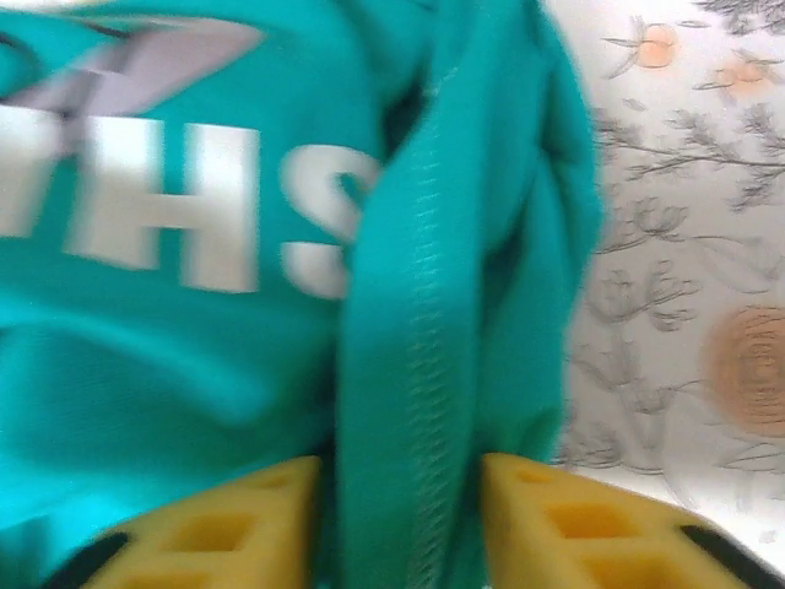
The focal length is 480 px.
(1) Is the shirt at (423,368) within 50 mm of the gripper's line of approach?
Solution: yes
